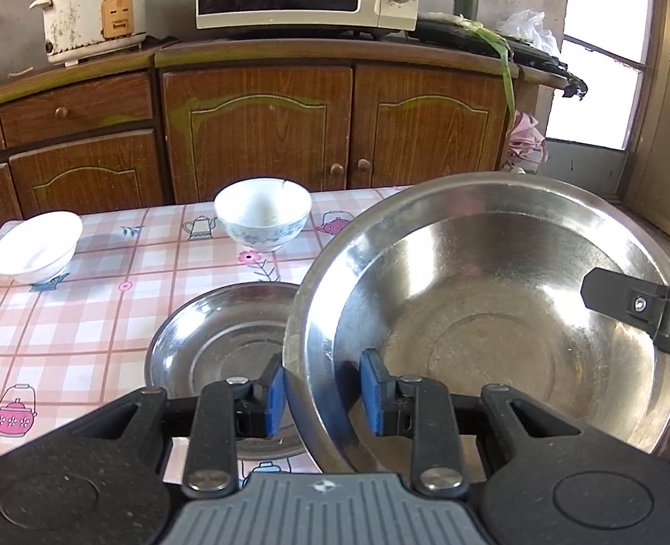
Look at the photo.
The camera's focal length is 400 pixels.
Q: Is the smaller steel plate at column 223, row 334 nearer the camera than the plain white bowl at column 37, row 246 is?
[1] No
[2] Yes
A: [2] Yes
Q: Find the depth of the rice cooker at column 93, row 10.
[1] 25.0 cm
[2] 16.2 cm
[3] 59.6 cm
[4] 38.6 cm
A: [3] 59.6 cm
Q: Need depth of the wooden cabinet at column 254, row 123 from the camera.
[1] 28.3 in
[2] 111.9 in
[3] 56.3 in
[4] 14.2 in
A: [1] 28.3 in
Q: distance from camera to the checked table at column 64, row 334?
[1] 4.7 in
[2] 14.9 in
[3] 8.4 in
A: [2] 14.9 in
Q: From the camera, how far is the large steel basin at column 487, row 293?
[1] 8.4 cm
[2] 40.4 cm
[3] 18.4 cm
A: [3] 18.4 cm
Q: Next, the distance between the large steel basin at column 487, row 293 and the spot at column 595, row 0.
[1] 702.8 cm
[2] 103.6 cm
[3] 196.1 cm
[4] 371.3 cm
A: [3] 196.1 cm
